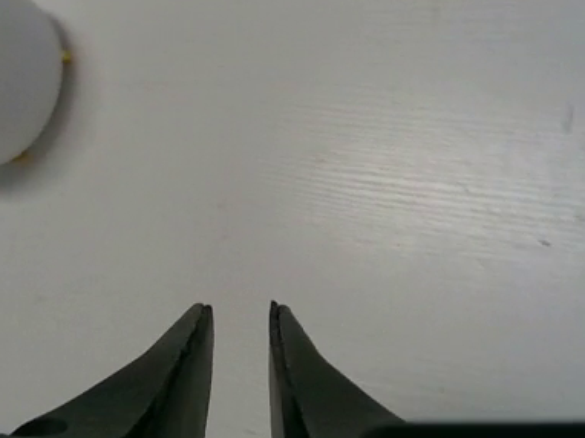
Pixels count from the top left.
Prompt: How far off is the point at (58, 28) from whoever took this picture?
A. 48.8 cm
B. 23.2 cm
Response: A

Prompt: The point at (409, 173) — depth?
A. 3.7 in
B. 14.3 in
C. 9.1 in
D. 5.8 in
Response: B

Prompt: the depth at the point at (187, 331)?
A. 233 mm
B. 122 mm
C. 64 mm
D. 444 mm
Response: B

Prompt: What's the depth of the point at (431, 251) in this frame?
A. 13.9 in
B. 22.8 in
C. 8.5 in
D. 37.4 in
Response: A

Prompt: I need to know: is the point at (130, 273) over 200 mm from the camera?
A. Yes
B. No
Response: A

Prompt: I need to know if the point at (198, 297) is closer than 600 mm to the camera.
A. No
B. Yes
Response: B

